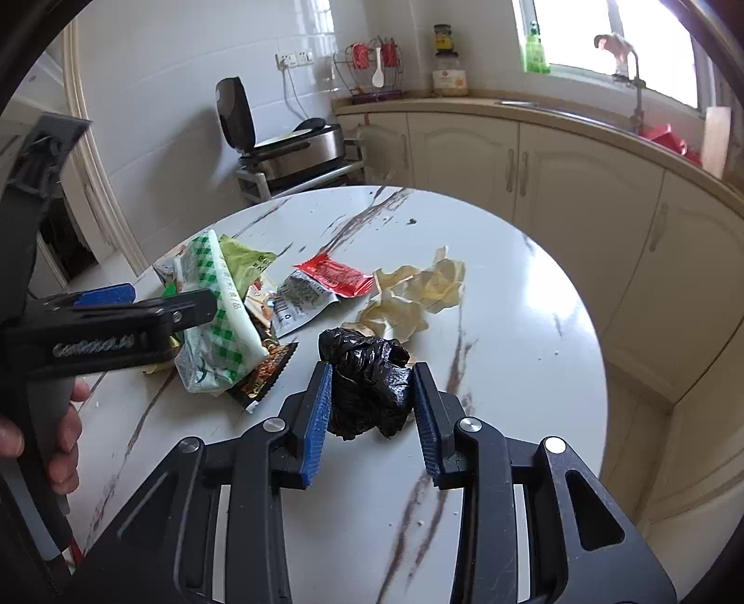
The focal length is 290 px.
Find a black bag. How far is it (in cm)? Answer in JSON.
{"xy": [367, 380], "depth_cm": 11.4}
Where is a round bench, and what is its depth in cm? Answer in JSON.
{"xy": [534, 325], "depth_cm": 17.6}
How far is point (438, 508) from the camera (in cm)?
10.5
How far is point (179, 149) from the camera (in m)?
0.756
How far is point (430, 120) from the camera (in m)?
0.800
